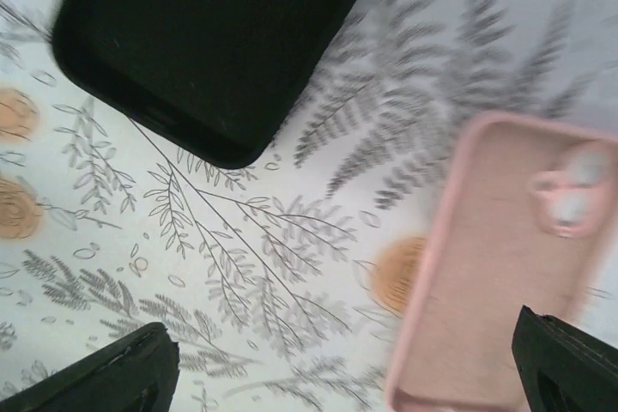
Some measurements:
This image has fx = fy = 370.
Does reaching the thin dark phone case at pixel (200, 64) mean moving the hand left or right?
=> left
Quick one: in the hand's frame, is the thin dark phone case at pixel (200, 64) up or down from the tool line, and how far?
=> up by 6.2cm
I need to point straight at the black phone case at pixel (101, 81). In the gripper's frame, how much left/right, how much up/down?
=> left by 9.2cm, up by 5.7cm
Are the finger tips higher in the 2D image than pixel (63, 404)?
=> yes
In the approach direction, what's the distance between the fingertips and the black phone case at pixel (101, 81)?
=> approximately 6.6cm
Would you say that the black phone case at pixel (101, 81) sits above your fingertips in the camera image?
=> yes
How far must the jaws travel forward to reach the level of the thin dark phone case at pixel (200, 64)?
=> approximately 6.8cm
